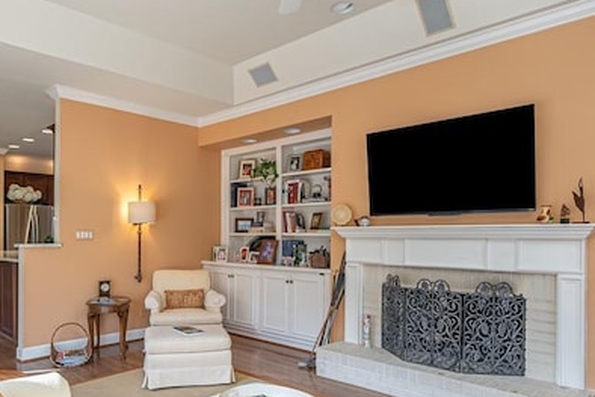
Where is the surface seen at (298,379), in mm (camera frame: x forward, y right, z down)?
(3783, -3, 1596)

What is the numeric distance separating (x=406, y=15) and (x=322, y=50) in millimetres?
829

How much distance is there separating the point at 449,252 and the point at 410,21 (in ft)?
6.27

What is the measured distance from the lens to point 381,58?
418 cm

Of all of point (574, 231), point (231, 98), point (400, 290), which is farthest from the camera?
point (231, 98)

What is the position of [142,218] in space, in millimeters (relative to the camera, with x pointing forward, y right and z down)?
(4776, -1755, 221)

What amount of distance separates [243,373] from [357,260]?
1477 millimetres

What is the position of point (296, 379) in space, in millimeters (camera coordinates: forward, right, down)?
(3781, -16, 1596)

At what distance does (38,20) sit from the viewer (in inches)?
138

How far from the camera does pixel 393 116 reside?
13.9 ft

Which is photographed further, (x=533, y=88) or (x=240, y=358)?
(x=240, y=358)

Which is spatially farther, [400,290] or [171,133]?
[171,133]

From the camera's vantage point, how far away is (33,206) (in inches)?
296

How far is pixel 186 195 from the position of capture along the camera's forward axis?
5682 millimetres

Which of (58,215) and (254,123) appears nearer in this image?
(58,215)

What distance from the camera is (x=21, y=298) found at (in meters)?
3.98

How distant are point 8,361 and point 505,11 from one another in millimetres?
5196

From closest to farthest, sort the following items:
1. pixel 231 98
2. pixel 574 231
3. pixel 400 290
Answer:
pixel 574 231 → pixel 400 290 → pixel 231 98

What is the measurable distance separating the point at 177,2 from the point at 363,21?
5.27ft

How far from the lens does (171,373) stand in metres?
3.32

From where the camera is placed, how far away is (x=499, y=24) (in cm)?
368

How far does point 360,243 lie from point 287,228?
144 cm

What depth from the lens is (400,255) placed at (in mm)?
3911
